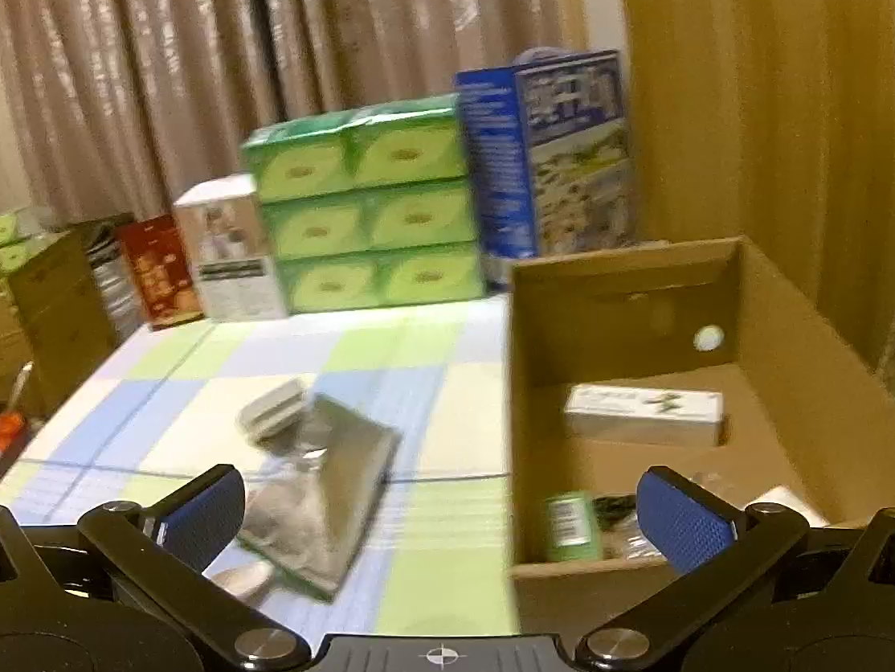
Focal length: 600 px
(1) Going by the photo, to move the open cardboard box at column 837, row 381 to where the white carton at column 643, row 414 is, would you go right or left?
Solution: Left
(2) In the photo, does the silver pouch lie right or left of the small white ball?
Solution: Left
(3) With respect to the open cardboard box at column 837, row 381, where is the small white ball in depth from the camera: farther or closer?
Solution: Farther
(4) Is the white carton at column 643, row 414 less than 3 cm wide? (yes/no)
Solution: No
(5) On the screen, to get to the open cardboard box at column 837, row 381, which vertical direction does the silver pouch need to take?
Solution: Up
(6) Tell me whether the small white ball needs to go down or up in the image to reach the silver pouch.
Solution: Down
